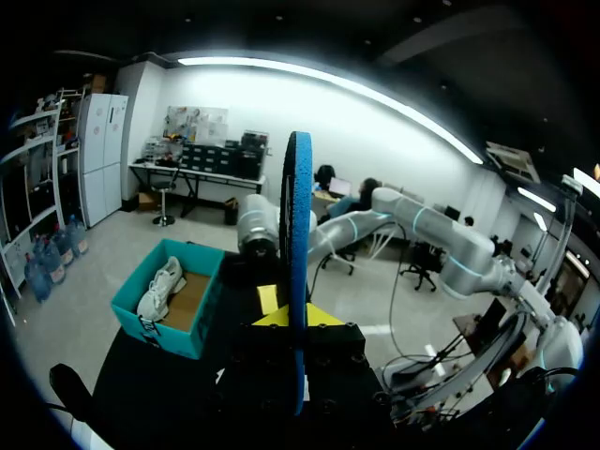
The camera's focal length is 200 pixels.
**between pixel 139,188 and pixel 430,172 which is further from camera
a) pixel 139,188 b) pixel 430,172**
b)

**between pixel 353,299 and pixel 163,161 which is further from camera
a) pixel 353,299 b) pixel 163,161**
b)

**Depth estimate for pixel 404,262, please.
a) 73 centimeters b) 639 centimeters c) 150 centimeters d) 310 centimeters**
d)

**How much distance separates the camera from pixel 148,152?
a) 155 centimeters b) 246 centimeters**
b)

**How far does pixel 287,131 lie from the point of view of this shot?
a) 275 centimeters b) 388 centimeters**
a)

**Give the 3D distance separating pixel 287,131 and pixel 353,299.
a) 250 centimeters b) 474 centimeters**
a)

